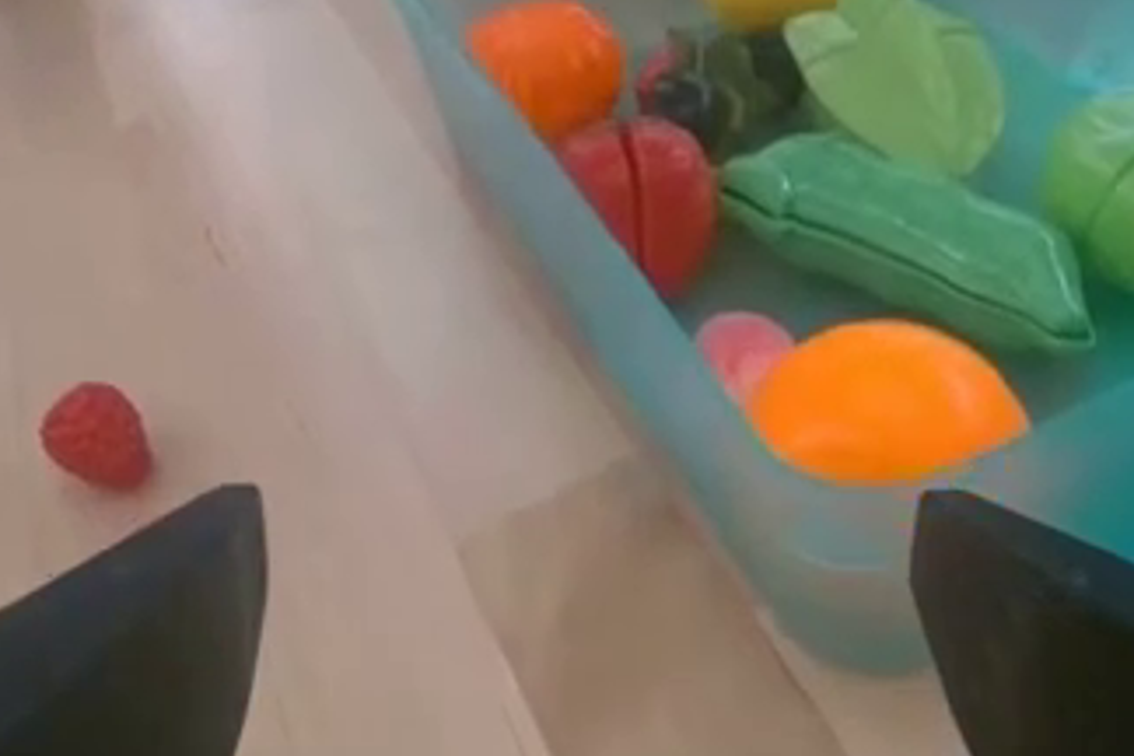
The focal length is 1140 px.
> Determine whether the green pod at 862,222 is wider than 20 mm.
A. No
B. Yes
B
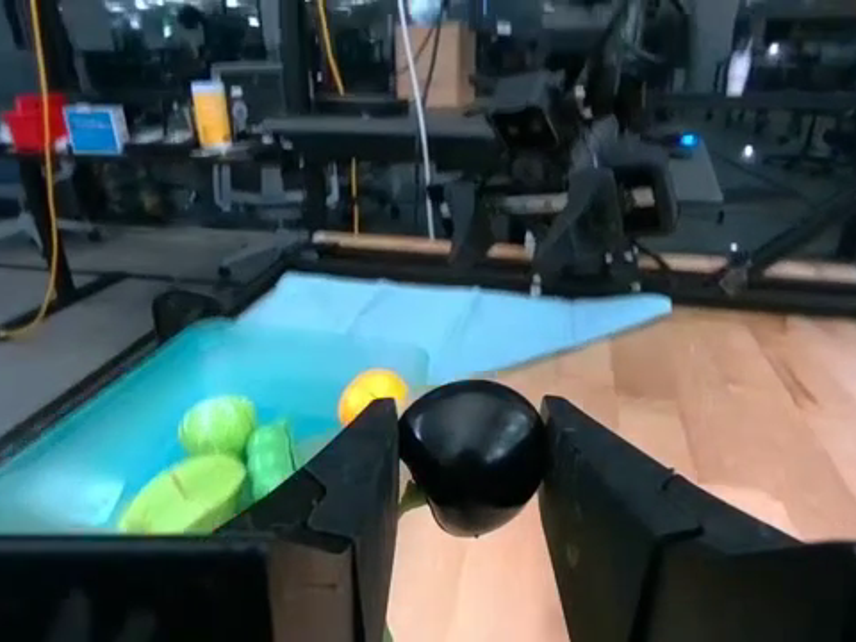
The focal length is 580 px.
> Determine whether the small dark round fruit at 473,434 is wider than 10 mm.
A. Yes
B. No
A
